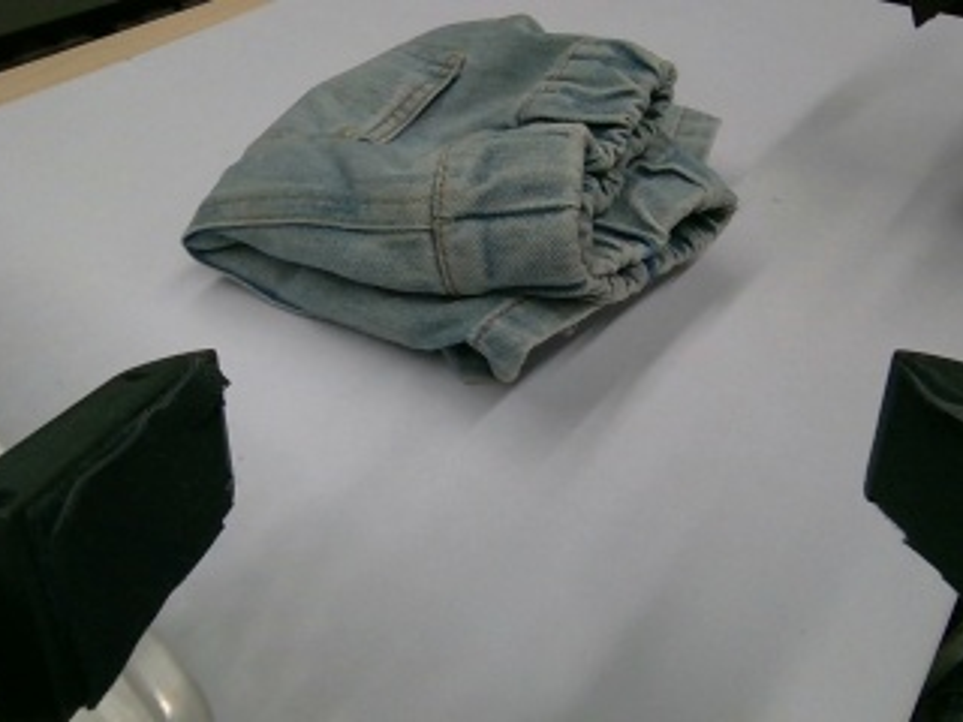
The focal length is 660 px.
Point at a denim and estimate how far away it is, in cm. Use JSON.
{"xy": [479, 188], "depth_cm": 19.8}
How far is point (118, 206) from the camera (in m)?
0.307
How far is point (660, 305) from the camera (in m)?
0.259
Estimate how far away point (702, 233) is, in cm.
25.5
